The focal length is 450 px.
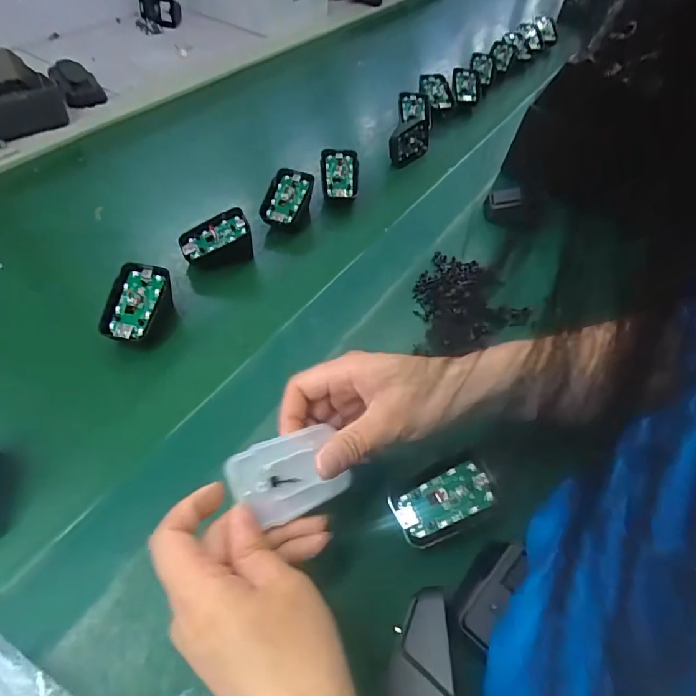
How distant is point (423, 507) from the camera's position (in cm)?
30.5

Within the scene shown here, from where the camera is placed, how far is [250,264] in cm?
46.6

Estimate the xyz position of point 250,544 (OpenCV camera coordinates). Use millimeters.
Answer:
(-48, 98, 226)

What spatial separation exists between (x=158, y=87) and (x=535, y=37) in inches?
27.56

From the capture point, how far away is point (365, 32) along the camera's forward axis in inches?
35.38

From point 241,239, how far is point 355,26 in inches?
27.90

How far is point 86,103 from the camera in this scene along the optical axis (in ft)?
1.971

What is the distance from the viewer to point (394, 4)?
1017 mm

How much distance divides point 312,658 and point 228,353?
288mm

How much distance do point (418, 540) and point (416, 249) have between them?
31.2cm

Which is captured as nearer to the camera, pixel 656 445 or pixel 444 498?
pixel 656 445

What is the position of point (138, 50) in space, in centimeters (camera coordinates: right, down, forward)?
(-32.7, -46.3, 70.8)

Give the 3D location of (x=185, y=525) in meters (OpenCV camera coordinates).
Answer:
(-0.079, 0.086, 0.221)

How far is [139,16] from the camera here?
79.7 centimetres

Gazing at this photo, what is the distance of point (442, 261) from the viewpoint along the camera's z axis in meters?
0.480

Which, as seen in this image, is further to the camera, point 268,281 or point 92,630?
point 268,281

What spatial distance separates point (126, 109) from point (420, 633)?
2.358 ft

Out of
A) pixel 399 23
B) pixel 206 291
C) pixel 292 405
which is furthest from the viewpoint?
pixel 399 23

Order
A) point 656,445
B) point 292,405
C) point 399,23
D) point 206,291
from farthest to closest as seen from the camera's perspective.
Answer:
point 399,23, point 206,291, point 292,405, point 656,445

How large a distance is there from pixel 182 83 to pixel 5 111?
0.973ft

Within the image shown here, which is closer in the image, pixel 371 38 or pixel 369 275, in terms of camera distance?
pixel 369 275

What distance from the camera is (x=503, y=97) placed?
75.3cm

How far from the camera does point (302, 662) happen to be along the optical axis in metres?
0.178
